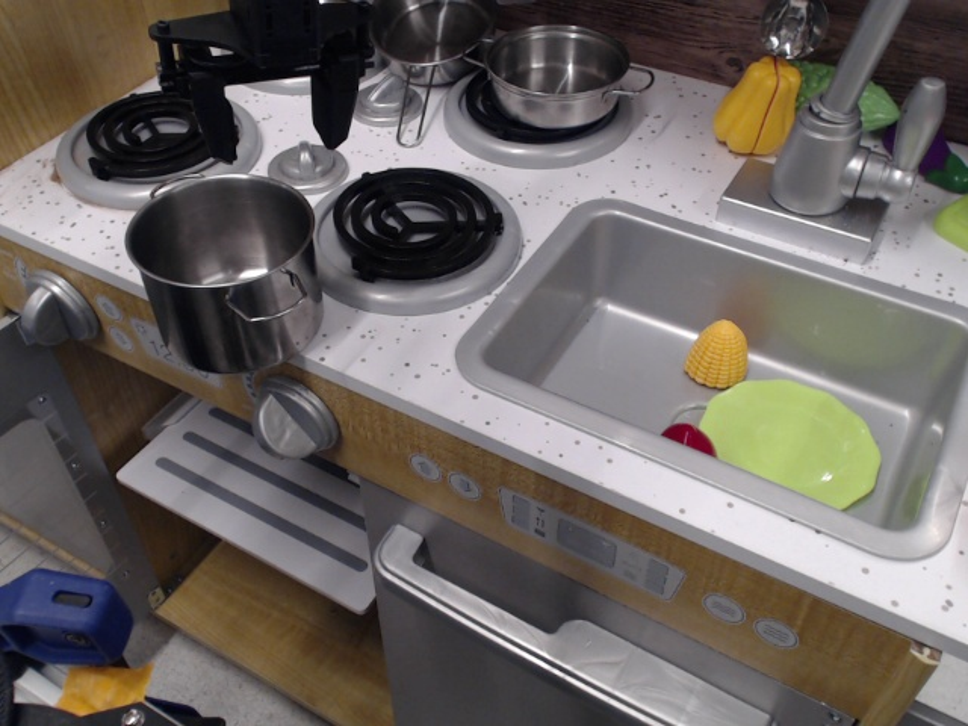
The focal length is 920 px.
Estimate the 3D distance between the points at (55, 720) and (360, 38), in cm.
32.1
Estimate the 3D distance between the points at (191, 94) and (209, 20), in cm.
3.4
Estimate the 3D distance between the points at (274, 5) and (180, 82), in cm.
6.7
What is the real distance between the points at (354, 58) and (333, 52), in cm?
1.2
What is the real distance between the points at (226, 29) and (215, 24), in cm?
0.6
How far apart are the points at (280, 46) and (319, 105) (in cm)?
7.6
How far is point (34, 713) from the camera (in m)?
0.26
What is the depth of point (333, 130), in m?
0.46
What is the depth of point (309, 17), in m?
0.39
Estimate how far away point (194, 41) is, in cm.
40.0
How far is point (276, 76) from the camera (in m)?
0.43
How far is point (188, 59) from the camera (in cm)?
41.0
